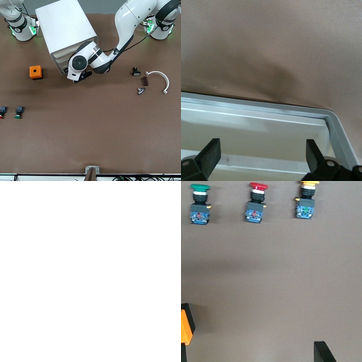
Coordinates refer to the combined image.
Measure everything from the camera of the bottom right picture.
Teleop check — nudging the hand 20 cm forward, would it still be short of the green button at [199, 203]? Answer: Yes.
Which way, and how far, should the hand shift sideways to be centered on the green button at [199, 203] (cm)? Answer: 11.9 cm left.
